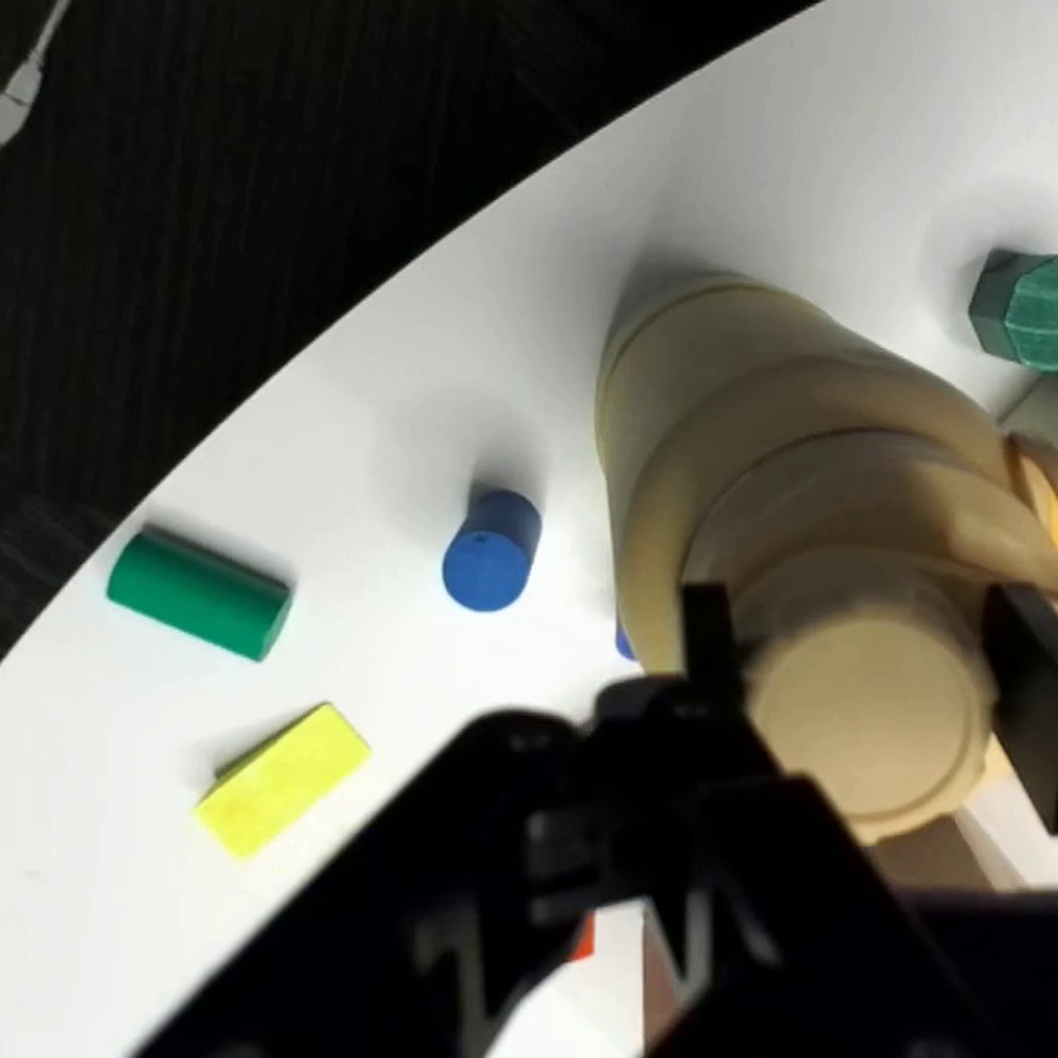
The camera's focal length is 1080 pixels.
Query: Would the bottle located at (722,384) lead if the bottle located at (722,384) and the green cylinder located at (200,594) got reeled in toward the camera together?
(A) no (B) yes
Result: B
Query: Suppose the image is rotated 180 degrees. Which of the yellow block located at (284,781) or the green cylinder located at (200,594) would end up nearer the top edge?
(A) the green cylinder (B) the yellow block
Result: B
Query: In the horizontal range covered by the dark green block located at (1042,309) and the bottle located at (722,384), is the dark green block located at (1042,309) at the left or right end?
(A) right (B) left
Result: A
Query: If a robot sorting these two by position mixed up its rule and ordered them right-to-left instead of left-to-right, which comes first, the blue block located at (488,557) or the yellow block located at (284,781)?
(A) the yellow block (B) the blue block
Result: B
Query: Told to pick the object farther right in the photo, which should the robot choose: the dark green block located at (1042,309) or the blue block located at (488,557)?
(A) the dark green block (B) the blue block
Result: A
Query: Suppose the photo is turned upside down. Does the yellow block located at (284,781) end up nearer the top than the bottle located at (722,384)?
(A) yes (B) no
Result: A
